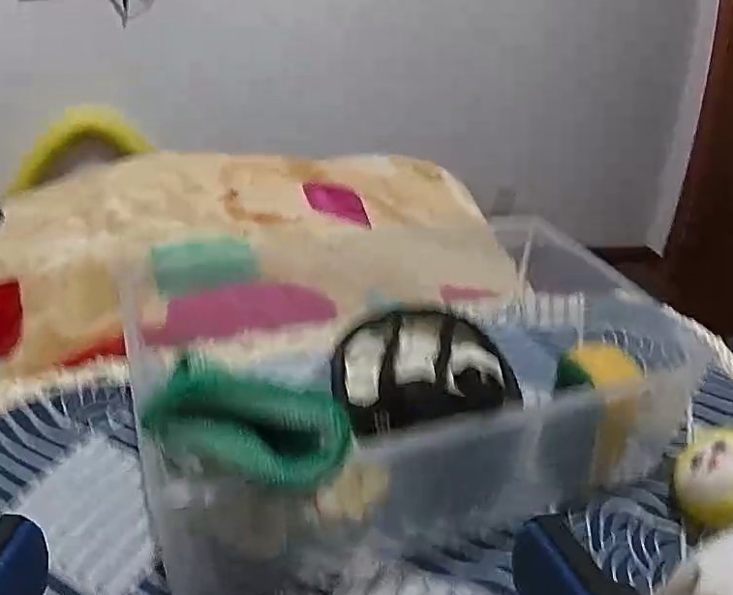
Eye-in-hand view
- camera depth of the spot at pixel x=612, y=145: 2059 mm.
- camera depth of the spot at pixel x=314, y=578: 213 mm.
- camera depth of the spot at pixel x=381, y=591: 214 mm.
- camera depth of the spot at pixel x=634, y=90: 1976 mm.
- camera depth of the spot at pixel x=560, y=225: 2152 mm.
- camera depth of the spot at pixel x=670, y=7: 1850 mm.
